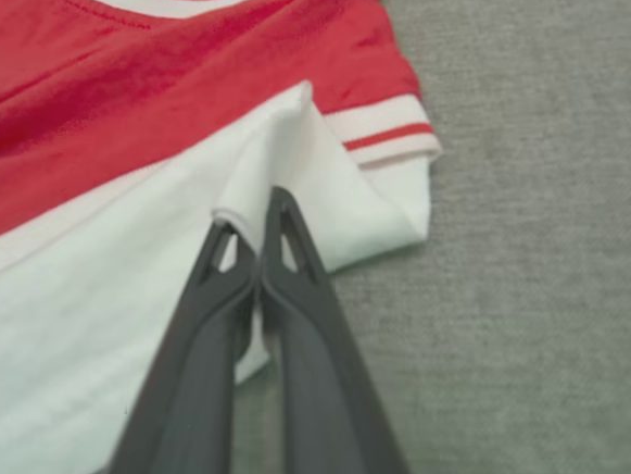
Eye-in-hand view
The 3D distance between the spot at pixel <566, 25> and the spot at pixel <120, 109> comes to 12.3 centimeters.
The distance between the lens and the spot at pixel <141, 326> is 10.7 centimeters.
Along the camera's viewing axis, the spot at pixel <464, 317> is 10.7 centimeters out.
